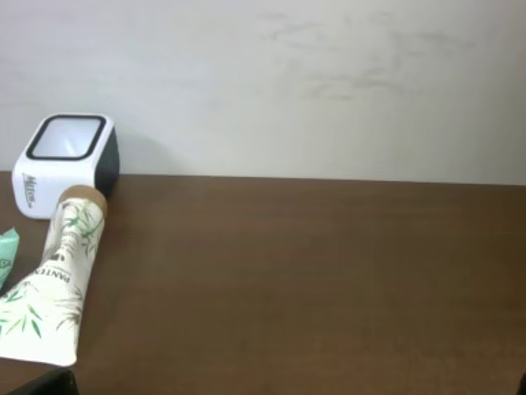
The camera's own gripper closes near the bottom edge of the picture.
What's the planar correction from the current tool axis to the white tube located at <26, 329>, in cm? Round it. 19 centimetres left / 12 centimetres down
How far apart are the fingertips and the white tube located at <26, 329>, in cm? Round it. 29 centimetres
